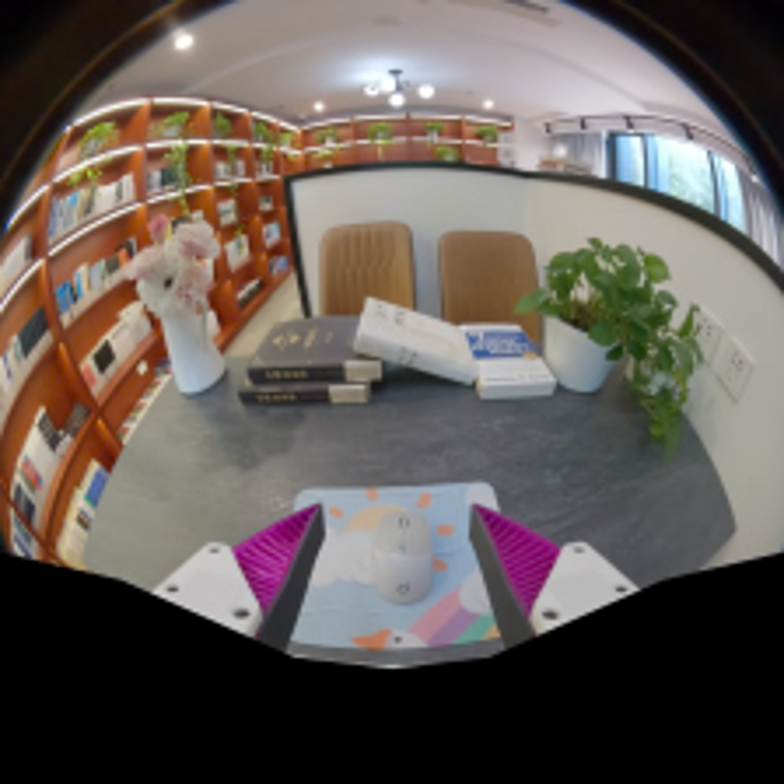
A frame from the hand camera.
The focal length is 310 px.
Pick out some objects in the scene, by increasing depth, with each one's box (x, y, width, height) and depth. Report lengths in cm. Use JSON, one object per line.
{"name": "blue mouse pad", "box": [290, 483, 210, 168], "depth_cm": 25.5}
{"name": "white computer mouse", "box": [371, 511, 63, 91], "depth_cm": 27.4}
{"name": "white flower vase", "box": [542, 318, 70, 74], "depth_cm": 45.8}
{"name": "white book", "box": [354, 298, 122, 87], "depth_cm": 49.3}
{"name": "black hardcover book", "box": [238, 382, 133, 24], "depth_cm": 50.0}
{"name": "black hardcover book", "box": [248, 315, 134, 70], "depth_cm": 52.0}
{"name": "white book", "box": [462, 326, 94, 73], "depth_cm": 52.4}
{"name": "white flower vase", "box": [161, 315, 63, 81], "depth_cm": 53.2}
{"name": "brown leather chair", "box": [438, 231, 104, 112], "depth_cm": 101.7}
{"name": "brown leather chair", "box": [318, 224, 98, 91], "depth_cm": 125.2}
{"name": "green potted plant", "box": [315, 126, 25, 18], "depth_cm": 317.0}
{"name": "green potted plant", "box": [434, 144, 28, 17], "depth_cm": 333.5}

